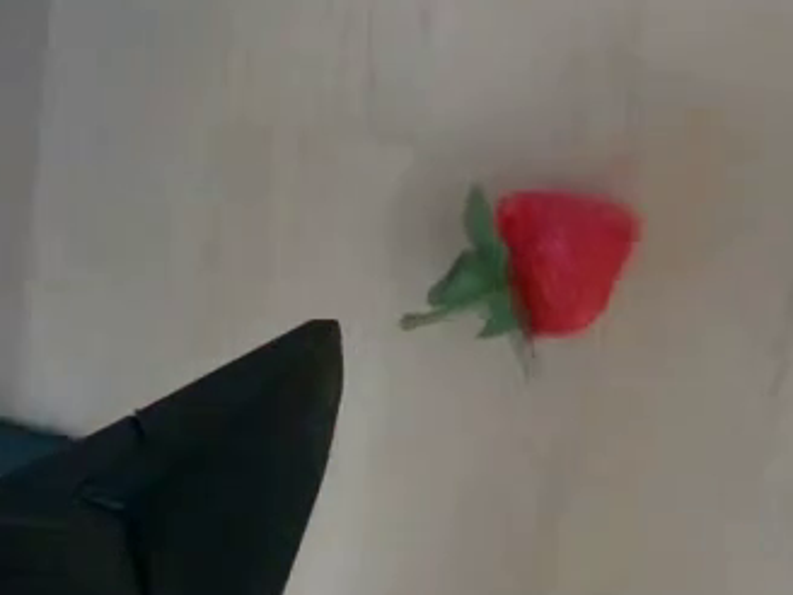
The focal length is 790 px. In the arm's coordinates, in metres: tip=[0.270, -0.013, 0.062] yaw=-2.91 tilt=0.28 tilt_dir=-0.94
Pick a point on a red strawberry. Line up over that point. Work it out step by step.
Red strawberry: at (554, 264)
Where the gripper would land: (578, 286)
Error right in the image ≈ -0.005 m
Error up in the image ≈ 0.005 m
Image right, in the arm's axes = (cos(yaw), sin(yaw)) = (cos(-2.91), sin(-2.91)) = (-0.973, -0.230)
Image up, in the arm's axes = (-sin(yaw), cos(yaw)) = (0.230, -0.973)
Move = error right * image right + error up * image up = -0.005 * (-0.973, -0.230) + 0.005 * (0.230, -0.973) = (0.006, -0.004) m
Target = tip + move = (0.270, -0.013) + (0.006, -0.004) = (0.276, -0.017) m
Distance to move = sqrt(0.006^2 + (-0.004)^2) = 0.007 m
Already lined up (within 0.02 m)? 0.007 < 0.02, so yes
